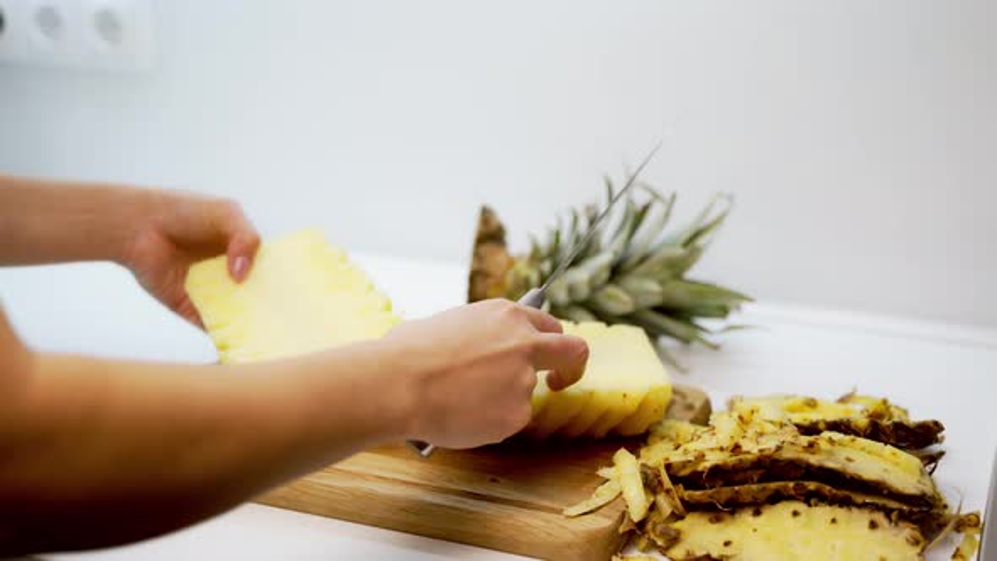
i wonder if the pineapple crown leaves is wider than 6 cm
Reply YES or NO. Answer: YES
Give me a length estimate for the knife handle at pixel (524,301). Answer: 13.3 cm
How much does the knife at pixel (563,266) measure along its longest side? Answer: 25.7 cm
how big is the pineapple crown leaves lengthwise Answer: 18.7 cm
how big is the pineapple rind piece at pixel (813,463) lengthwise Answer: 15.8 cm
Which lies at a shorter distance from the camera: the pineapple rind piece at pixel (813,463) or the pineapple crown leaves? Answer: the pineapple rind piece
